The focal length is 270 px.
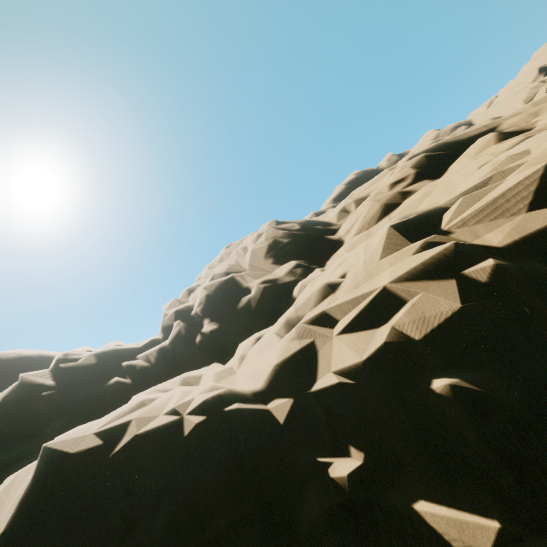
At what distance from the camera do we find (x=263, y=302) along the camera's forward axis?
10.2m

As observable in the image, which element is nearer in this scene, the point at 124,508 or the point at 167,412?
the point at 124,508

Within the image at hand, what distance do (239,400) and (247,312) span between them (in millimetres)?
5130

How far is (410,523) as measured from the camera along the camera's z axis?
3232 mm

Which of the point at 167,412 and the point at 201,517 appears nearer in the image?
the point at 201,517

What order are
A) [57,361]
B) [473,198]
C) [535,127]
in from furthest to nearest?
[57,361] > [535,127] > [473,198]

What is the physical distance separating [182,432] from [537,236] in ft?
19.0

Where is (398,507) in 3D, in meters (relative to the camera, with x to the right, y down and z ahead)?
(1.54, 2.88, 3.37)

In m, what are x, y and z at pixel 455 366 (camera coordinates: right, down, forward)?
(2.23, 1.13, 3.34)

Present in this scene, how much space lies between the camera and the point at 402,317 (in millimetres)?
3777

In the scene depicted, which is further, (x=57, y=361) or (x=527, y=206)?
(x=57, y=361)

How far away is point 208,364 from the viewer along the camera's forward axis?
32.6 ft

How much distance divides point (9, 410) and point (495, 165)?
1556 centimetres

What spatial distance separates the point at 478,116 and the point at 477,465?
289 ft

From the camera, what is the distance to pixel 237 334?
34.6 feet

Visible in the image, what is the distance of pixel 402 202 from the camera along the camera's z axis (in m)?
9.80

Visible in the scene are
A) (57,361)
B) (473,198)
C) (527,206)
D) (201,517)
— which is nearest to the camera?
(527,206)

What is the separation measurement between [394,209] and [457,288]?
7.38 m

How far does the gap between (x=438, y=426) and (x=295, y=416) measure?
229cm

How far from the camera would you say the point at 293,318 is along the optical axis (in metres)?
5.84

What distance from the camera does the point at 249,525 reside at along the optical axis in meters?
4.19

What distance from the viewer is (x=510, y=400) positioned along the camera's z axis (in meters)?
2.89

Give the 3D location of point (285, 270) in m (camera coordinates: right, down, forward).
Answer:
(0.48, -0.12, 11.30)
